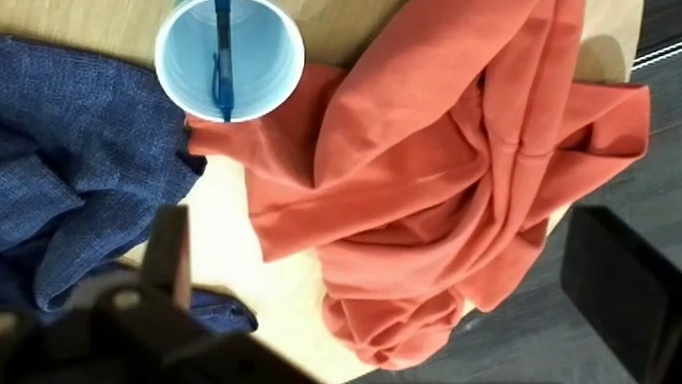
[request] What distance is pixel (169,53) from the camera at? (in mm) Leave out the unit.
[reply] 442
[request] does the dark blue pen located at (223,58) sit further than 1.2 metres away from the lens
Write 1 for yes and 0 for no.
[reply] 0
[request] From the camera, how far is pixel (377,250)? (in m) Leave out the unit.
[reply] 0.64
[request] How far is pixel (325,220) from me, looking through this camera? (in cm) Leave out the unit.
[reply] 63
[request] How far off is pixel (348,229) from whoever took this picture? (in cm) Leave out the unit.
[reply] 63
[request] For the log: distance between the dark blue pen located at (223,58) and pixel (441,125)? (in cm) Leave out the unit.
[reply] 22
